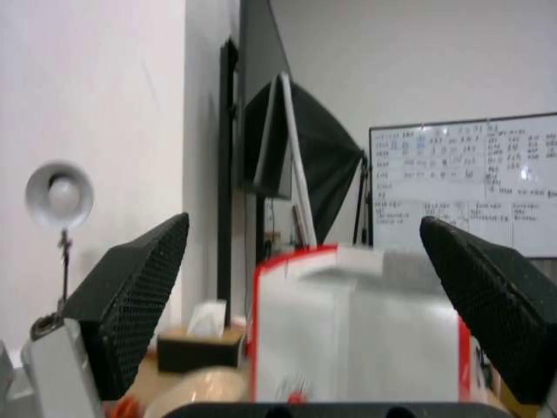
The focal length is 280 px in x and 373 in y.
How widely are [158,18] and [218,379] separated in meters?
0.84

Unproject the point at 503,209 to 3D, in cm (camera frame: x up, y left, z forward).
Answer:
(0.8, -184.8, 230.6)

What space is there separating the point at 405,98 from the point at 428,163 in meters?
0.58

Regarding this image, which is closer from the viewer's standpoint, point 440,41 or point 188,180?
point 188,180

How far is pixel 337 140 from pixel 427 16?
6.786ft

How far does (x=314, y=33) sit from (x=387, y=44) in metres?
0.74

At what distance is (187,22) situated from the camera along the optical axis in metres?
0.90

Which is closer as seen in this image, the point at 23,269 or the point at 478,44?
the point at 23,269

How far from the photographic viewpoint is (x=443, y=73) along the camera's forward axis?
2.63m

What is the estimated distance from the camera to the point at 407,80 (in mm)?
2697

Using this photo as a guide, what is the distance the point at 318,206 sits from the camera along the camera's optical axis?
131.2cm

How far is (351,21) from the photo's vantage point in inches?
111.82

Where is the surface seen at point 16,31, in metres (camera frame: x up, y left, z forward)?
(0.474, 0.930, 0.986)

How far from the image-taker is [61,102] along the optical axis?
94.9cm

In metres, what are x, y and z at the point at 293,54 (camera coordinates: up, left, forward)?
(1.234, -0.148, 2.964)

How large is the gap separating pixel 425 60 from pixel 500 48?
629 mm

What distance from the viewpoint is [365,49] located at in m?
2.80

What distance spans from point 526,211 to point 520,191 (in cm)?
13.2

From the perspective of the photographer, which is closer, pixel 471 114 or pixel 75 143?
pixel 75 143

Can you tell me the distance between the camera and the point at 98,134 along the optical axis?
922 millimetres

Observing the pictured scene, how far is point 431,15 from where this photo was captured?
8.775ft
